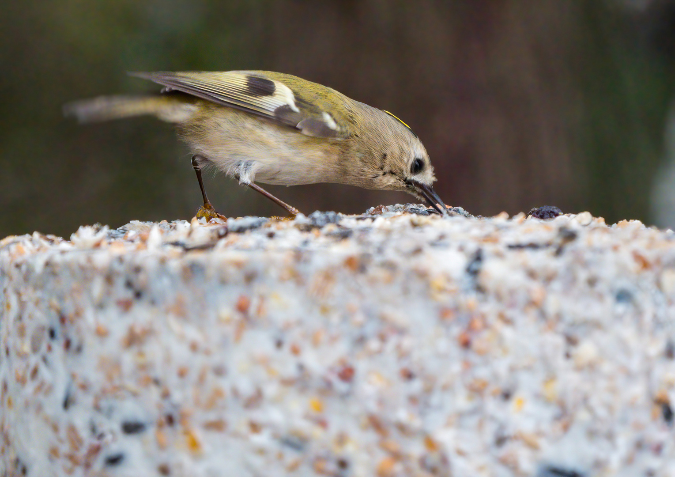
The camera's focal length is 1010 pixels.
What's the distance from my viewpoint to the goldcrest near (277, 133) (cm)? 22.6 cm
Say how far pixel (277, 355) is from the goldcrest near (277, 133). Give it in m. 0.101 m
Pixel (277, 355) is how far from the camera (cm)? 13.3 cm
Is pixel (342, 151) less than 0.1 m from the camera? No
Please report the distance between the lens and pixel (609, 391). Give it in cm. 13.3 cm
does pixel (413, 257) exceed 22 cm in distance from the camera No
